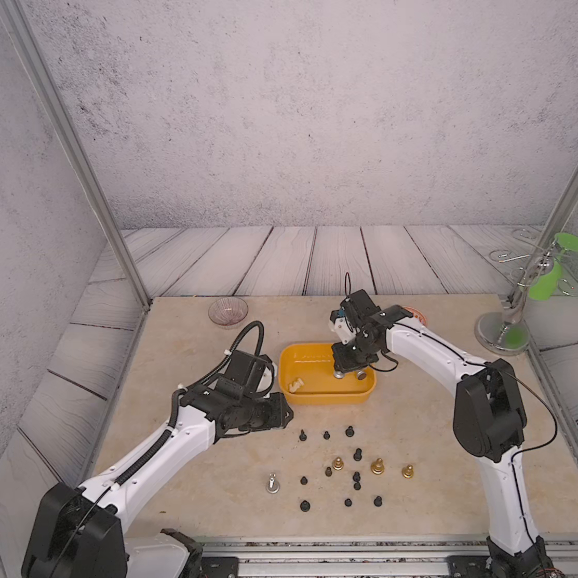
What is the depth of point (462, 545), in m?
0.814
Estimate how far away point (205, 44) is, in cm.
76.8
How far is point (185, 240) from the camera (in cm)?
111.0
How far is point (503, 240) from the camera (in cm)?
111.6
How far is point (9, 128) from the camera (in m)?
0.716
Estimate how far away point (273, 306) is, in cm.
123.1
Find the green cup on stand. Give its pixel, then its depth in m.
(541, 289), 1.014 m
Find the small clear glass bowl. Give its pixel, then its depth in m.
(227, 312), 1.183 m
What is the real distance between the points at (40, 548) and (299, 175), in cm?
86.8
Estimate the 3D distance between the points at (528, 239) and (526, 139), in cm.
23.0
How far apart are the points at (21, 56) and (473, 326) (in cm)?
122.9
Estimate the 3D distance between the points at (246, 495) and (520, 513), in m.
0.530
